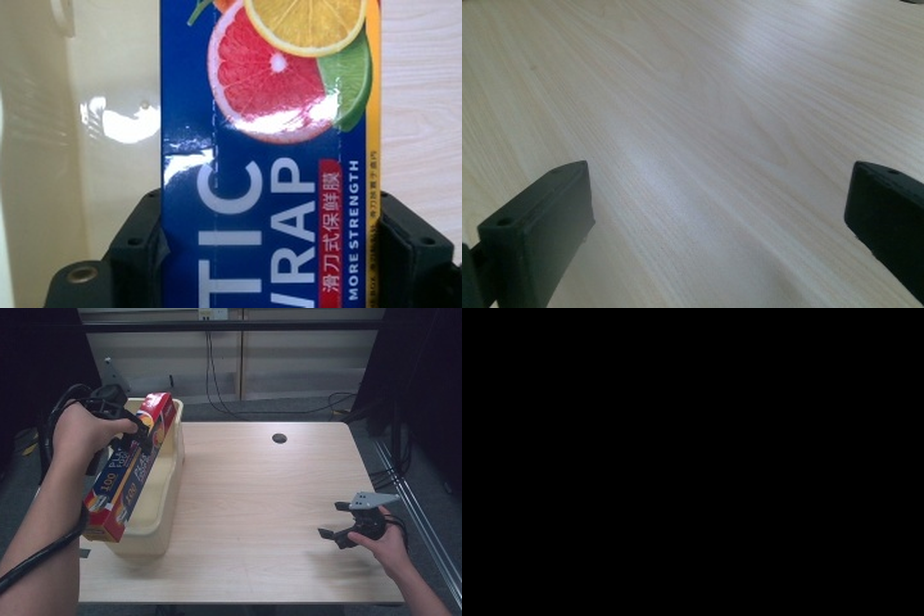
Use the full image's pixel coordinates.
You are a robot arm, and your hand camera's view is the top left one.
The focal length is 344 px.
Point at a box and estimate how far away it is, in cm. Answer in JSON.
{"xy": [266, 208], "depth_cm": 8.5}
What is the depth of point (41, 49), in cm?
28.2
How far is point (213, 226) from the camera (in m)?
0.084
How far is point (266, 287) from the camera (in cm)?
8.5
